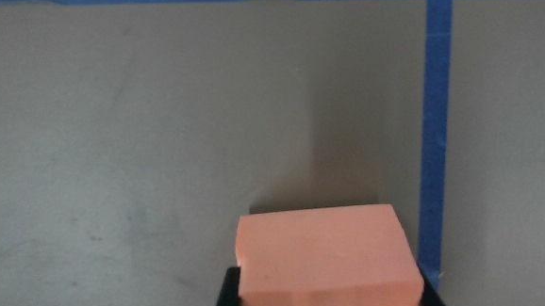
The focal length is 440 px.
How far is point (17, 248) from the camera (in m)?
0.192
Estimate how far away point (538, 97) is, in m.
0.175
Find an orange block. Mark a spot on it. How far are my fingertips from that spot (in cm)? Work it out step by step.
Where the fingertips would meet: at (323, 290), depth: about 16.0 cm
Orange block: at (331, 287), depth: about 13.1 cm
Ahead = object depth - fingertip depth = 13.1 - 16.0 = -2.9 cm
Right of the fingertips: about 0.0 cm
Down from the fingertips: about -1.2 cm
Distance = sqrt(ahead^2 + right^2 + down^2) = sqrt((-2.9)^2 + 0.0^2 + (-1.2)^2) = 3.1 cm
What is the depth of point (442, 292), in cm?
19.4
